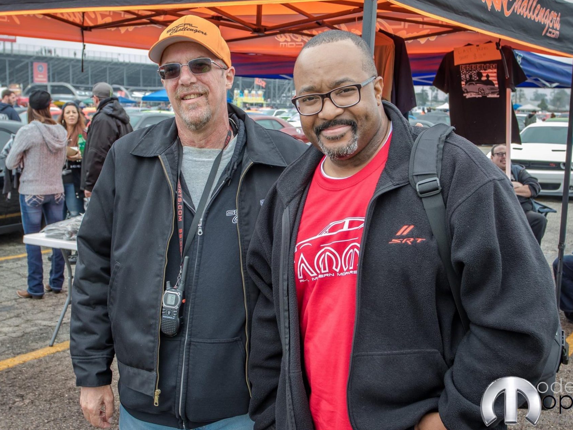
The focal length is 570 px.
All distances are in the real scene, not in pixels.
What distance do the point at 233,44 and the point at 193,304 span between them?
468 centimetres

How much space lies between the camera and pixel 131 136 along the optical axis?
2170 millimetres

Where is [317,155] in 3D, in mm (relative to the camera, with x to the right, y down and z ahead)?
(100, -194, 1858)

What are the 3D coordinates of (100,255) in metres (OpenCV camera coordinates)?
(-0.68, 0.15, 2.10)

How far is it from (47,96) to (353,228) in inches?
202

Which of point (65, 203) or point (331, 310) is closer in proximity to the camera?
point (331, 310)

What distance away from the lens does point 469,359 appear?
1.45m

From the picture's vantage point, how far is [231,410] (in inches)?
77.3

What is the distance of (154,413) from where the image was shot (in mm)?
1979

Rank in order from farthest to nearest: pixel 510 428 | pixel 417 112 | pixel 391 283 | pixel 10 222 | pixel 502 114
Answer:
pixel 417 112 → pixel 10 222 → pixel 502 114 → pixel 510 428 → pixel 391 283

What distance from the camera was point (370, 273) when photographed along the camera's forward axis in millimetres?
1544

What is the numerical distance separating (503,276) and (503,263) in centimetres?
3

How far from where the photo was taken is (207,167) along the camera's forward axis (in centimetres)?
213

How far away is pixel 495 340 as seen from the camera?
4.65ft

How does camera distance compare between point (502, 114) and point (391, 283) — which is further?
point (502, 114)

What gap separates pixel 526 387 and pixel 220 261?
40.3 inches

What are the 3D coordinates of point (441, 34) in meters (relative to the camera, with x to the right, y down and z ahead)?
(1.48, -1.73, 5.52)

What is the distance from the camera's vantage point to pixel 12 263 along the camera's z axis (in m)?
7.05

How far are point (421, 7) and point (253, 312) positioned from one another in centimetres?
170

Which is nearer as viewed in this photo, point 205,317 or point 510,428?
point 205,317

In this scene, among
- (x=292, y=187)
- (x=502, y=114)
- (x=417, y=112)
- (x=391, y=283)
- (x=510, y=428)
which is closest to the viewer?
(x=391, y=283)

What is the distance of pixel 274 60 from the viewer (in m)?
7.00

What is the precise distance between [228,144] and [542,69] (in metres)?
5.04
